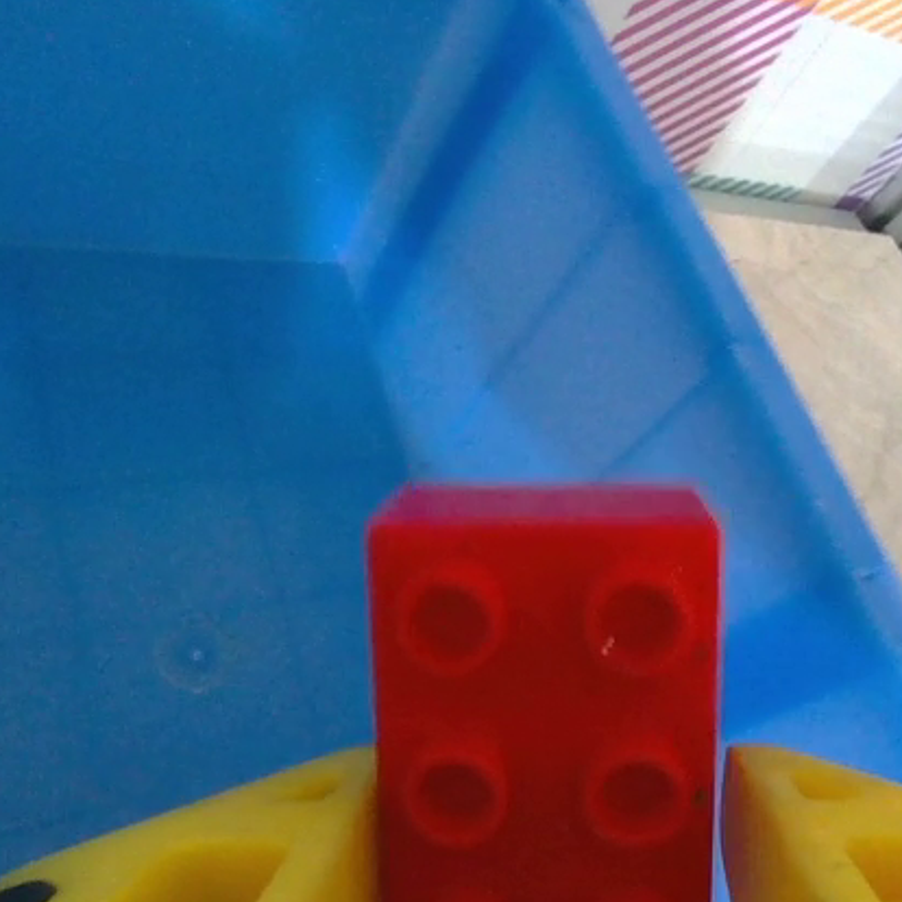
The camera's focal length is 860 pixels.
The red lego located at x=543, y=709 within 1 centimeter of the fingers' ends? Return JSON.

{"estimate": false}

